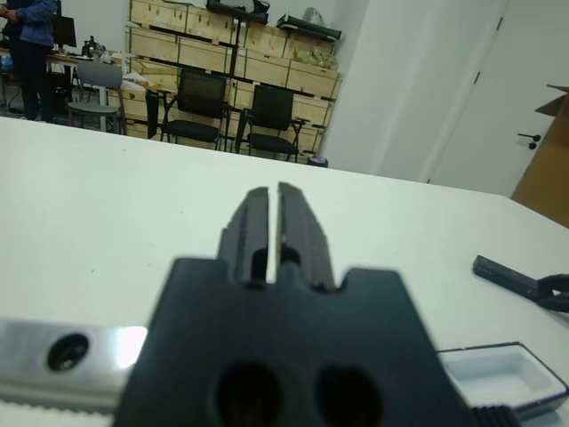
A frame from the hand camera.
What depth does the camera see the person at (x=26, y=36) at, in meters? 1.93 m
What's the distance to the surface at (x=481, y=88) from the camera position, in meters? 2.20 m
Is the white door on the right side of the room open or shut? The door appears to be shut.
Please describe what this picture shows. A dark gripper extends over a white table in a room with office chairs, stacked wooden crates and a person standing in the background.
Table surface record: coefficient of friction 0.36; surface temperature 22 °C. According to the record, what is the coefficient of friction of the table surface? 0.36
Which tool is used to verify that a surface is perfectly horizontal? A spirit level
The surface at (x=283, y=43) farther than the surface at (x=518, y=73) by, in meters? 0.94 m
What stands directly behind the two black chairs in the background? Stacked wooden crates
